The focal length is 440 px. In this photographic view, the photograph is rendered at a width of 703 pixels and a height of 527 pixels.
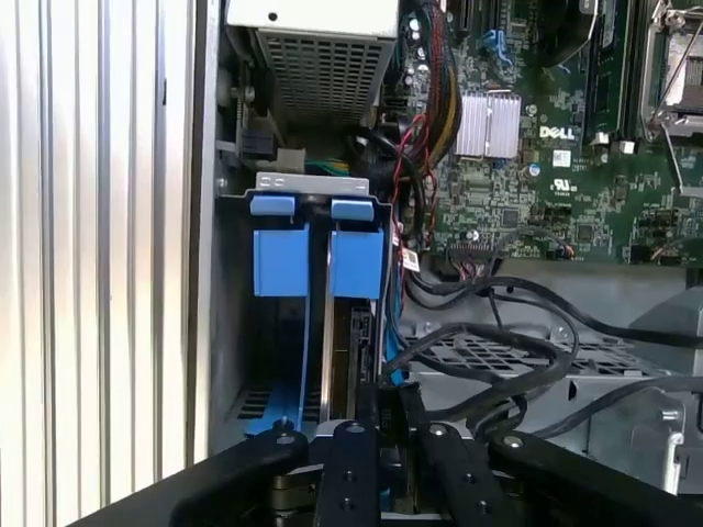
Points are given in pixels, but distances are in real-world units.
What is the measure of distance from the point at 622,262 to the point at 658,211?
1.82 inches

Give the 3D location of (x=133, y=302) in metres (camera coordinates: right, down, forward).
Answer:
(-0.158, 0.024, 0.315)

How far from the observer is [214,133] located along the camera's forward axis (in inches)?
6.15

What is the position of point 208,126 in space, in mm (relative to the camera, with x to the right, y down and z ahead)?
(-51, -51, 156)

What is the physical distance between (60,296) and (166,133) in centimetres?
14.0

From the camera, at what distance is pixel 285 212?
0.546 ft

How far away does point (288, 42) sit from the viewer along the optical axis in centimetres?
16.4

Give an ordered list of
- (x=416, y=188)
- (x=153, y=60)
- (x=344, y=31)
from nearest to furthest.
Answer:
(x=344, y=31), (x=416, y=188), (x=153, y=60)

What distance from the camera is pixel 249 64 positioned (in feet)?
0.613

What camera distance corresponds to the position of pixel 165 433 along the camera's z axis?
323mm

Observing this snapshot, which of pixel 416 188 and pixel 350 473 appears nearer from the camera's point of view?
pixel 350 473

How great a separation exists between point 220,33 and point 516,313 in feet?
0.906

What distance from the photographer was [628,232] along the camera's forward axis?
32.4cm

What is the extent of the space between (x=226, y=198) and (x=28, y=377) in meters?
0.256

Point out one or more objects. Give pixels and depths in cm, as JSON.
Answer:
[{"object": "power supply", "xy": [323, 55], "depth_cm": 17.6}, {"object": "board", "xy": [528, 166], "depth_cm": 31.0}, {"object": "perforated cage", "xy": [592, 355], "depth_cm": 28.9}, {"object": "disk", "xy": [355, 352], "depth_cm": 18.2}, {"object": "table", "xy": [99, 275], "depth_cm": 31.1}, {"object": "case wall", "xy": [205, 331], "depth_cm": 16.3}]

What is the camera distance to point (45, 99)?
0.982 feet

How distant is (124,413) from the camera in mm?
319
